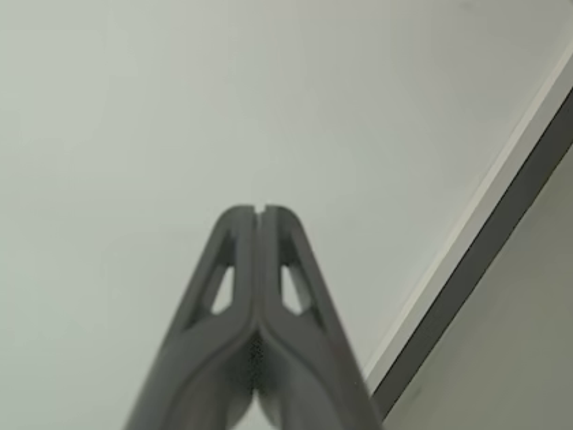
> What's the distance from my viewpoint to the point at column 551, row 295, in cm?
Roughly 73.3 cm.
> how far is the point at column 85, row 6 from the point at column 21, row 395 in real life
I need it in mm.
About 509 mm.
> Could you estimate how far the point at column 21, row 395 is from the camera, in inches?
The point at column 21, row 395 sits about 33.1 in away.
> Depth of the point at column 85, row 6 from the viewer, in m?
0.604 m.
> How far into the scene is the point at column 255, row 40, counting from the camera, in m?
The camera is 0.642 m from the point at column 255, row 40.
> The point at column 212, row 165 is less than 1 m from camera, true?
yes
